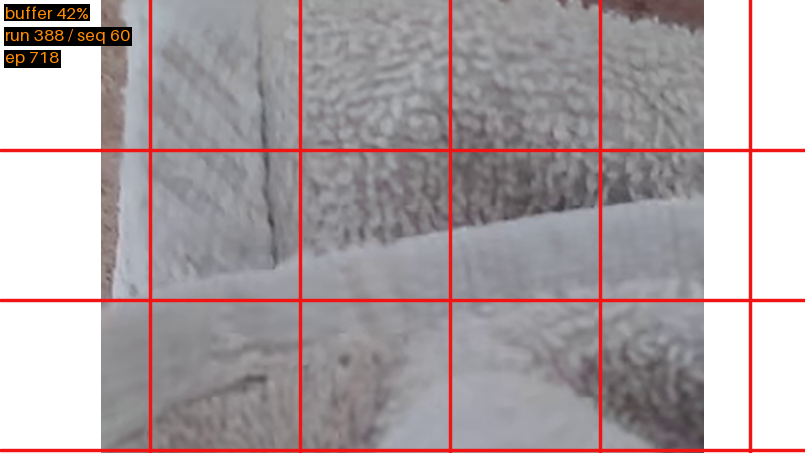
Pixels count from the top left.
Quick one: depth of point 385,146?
0.103 m
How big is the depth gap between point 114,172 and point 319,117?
0.026 m
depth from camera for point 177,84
0.104 m
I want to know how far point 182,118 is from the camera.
0.103 m
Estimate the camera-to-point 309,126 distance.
0.103 m
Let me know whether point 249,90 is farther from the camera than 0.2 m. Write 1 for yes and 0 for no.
0
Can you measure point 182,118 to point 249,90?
0.007 m
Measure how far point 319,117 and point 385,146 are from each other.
0.007 m
